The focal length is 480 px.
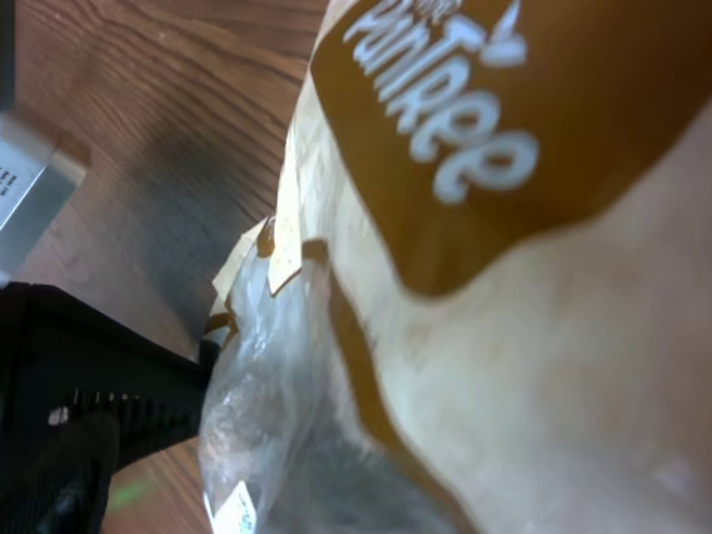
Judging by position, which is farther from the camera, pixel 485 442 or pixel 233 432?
pixel 233 432

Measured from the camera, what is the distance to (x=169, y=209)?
20.9 centimetres

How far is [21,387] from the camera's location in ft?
0.426

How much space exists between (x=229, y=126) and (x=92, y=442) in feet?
0.409

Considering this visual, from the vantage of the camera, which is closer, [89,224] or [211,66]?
[211,66]

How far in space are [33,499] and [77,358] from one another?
9.0 cm

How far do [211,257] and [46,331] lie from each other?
0.065m

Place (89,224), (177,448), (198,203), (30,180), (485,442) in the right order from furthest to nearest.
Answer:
(89,224), (177,448), (198,203), (30,180), (485,442)

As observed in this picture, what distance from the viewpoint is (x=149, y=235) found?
225mm

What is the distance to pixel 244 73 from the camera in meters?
0.164

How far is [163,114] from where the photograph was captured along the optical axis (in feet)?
0.672

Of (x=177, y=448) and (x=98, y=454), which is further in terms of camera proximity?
(x=177, y=448)

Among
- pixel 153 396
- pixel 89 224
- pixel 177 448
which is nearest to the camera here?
pixel 153 396

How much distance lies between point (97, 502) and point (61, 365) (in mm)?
72

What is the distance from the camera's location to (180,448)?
0.736ft

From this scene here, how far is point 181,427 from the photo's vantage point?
0.572 ft

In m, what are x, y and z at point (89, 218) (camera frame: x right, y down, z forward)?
(-0.162, -0.029, 0.277)

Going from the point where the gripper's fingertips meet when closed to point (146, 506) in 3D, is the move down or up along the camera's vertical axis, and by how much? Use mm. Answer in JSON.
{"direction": "down", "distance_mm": 102}

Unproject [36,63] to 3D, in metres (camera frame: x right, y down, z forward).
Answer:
(-0.229, -0.146, 0.319)

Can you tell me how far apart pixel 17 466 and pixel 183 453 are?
174 millimetres

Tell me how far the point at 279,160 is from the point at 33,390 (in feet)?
0.338

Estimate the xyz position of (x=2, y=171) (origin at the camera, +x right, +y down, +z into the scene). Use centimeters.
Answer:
(-8.5, -2.3, 10.7)

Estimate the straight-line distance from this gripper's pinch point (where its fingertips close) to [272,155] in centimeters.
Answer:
9.9

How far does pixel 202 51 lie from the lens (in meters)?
0.181

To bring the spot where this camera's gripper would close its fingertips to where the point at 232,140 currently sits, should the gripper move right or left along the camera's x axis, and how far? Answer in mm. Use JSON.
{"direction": "left", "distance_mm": 35}

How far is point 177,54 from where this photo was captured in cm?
19.2

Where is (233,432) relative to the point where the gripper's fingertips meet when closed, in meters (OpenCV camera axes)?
(-0.027, 0.015, 0.048)
